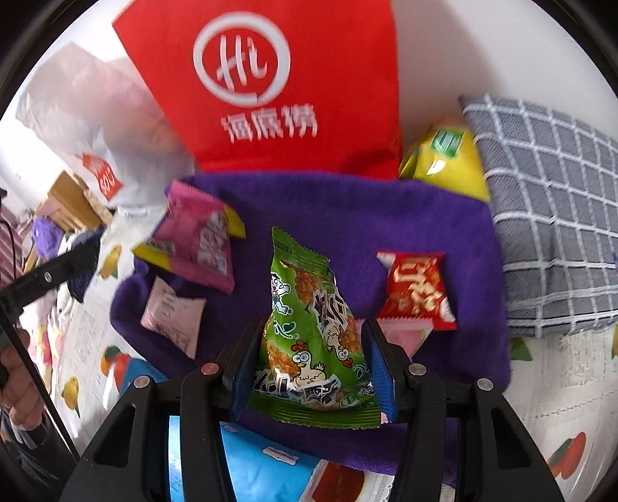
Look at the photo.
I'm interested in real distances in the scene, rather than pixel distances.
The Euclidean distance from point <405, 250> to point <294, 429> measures 15.7 centimetres.
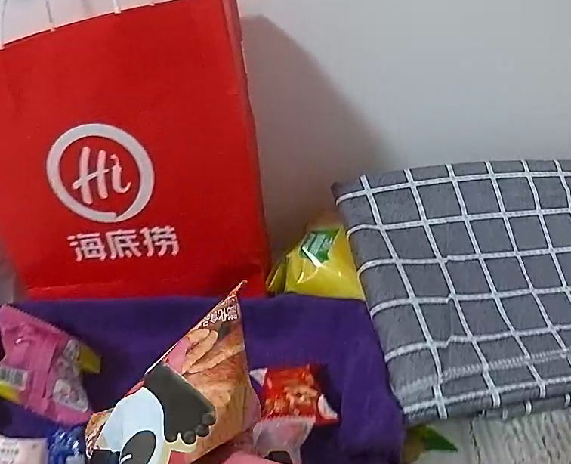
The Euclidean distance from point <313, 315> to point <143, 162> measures 17.7 centimetres.
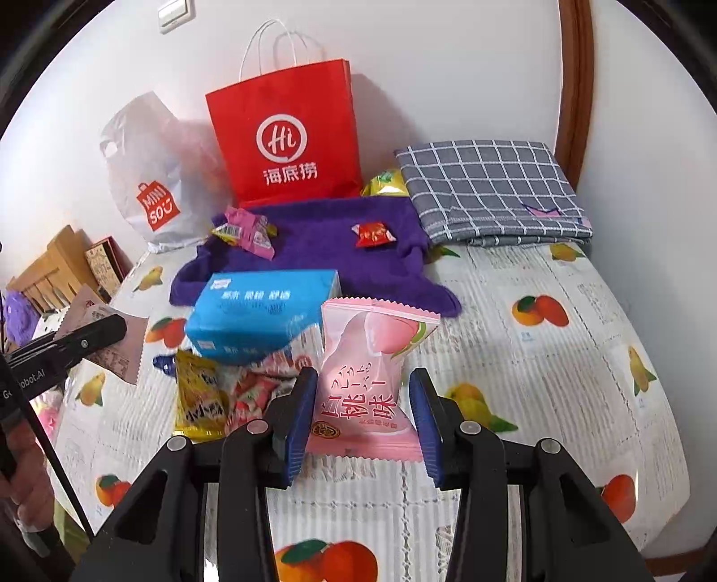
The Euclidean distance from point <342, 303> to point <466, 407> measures 17.2 centimetres.
